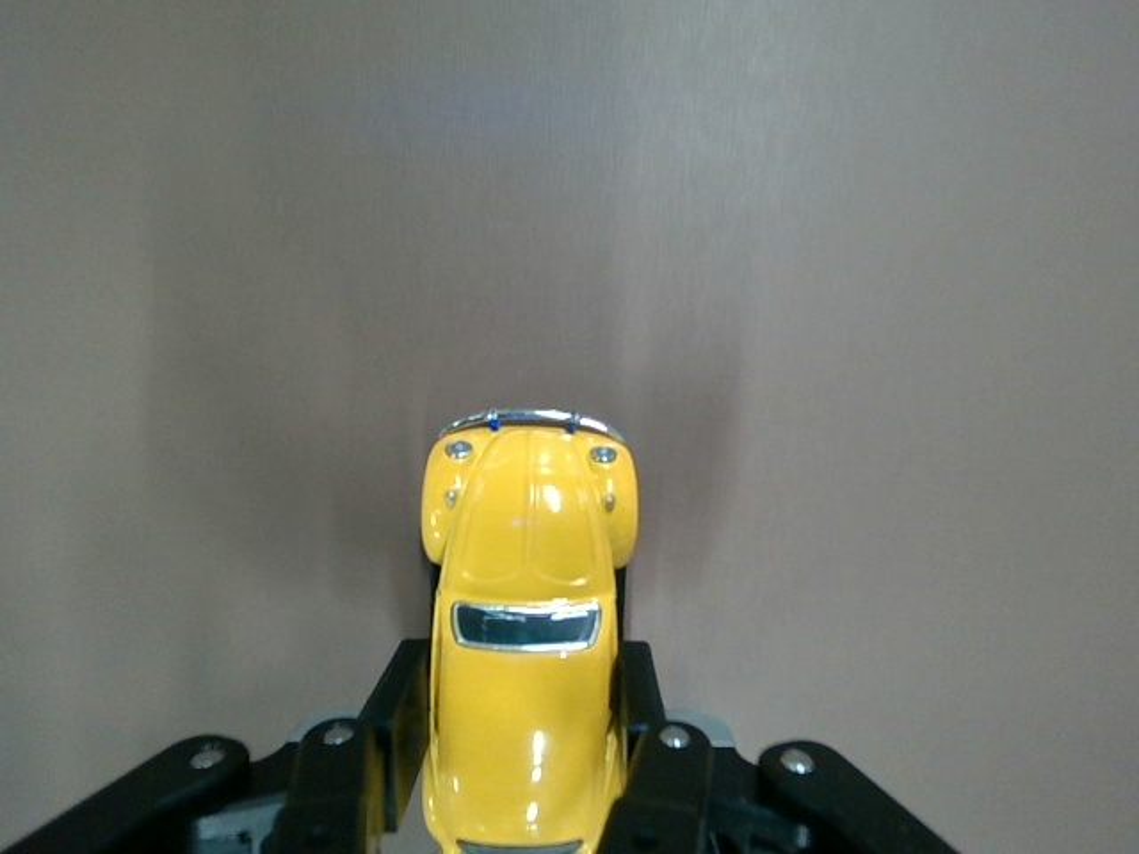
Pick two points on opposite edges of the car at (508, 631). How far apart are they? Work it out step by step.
Real span ≈ 3.7 cm
Edge pixels: (433, 631), (620, 631)
Span in the image = 620 - 433 = 187 px
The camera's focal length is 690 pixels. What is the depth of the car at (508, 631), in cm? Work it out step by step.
Depth = focal length · real span / span in the image = 690 · 3.7 / 187 = 13.7 cm
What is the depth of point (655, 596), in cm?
16.2
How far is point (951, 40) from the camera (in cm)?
15.3
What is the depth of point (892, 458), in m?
0.162
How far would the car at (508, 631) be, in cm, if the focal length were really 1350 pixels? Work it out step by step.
Depth = focal length · real span / span in the image = 1350 · 3.7 / 187 = 26.7 cm
